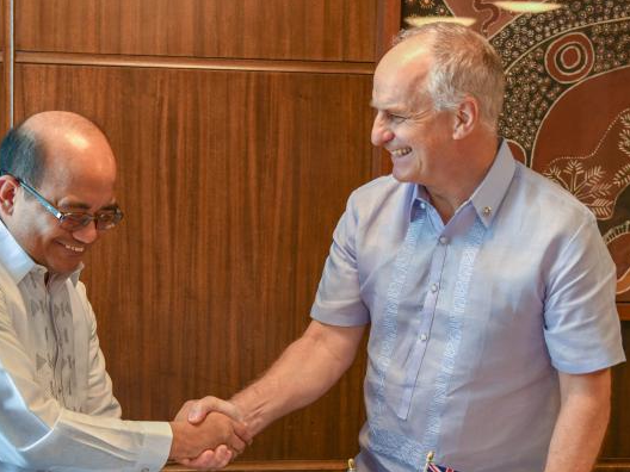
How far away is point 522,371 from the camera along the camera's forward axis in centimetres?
193

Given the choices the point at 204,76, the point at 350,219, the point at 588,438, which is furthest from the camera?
the point at 204,76

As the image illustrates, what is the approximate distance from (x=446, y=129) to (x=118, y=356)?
148 cm

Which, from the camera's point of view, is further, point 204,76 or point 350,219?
point 204,76

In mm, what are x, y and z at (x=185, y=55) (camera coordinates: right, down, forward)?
(-397, -553, 2919)

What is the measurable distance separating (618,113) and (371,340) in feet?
4.70

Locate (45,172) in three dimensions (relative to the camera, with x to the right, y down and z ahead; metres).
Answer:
(-0.50, -0.12, 1.77)

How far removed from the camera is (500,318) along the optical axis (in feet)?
6.24

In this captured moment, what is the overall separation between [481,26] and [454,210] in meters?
1.17

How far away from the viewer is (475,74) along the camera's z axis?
1.92 m

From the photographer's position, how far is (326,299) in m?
2.20

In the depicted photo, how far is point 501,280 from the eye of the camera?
191 cm

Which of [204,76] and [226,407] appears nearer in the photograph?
[226,407]

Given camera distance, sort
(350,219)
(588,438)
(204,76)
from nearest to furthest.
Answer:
(588,438) → (350,219) → (204,76)

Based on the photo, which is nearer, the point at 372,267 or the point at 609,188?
the point at 372,267

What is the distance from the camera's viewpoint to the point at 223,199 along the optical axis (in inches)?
117

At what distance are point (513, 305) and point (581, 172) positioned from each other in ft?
4.25

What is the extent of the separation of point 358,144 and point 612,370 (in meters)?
1.13

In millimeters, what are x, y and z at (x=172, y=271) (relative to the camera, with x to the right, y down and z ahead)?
(-447, 110, 2970)

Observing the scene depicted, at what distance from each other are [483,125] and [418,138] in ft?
0.46

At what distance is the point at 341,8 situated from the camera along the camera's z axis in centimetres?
298

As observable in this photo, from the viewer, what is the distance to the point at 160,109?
2925 millimetres

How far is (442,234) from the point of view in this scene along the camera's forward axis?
1.99 meters
